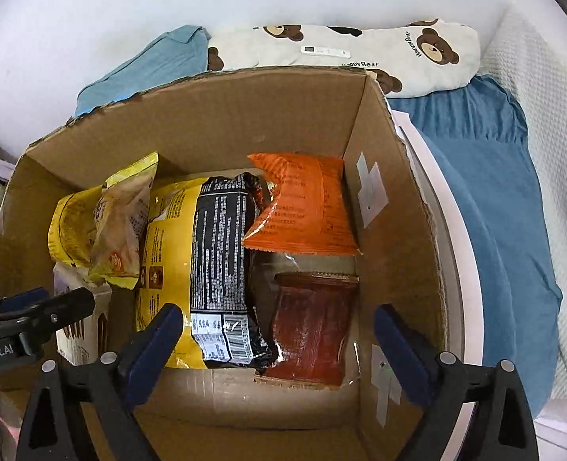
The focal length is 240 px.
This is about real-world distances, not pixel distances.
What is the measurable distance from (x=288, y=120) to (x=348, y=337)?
0.535 feet

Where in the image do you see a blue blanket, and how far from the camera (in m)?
(484, 190), 0.512 m

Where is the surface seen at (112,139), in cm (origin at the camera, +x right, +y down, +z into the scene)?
(-14.0, -7.7, 15.7)

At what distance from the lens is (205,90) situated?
0.134 meters

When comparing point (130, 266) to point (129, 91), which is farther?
point (129, 91)

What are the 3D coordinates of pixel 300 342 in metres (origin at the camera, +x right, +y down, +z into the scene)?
(0.012, 0.077, 0.157)

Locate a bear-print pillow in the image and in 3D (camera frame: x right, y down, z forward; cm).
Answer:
(417, 56), at (42.7, -55.5, 54.5)

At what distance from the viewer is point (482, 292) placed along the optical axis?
6.55 inches

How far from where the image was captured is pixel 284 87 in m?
0.137

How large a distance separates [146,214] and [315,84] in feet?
0.528

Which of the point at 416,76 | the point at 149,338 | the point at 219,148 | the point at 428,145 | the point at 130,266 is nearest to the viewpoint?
the point at 149,338

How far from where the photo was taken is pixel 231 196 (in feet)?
0.572

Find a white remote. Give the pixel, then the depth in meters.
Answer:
(324, 51), 0.633 meters

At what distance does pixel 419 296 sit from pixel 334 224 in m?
0.078

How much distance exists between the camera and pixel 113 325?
165 millimetres

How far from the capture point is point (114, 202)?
0.159 m

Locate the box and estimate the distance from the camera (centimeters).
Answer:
(397, 190), 11.4 centimeters

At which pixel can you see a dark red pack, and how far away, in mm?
[310,321], 162 mm

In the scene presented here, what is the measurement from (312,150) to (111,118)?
0.539 ft

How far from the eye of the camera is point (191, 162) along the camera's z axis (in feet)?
0.657

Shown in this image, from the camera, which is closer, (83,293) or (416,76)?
(83,293)

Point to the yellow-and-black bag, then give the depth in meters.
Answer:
[220,262], 0.158 meters

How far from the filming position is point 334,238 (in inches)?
6.32
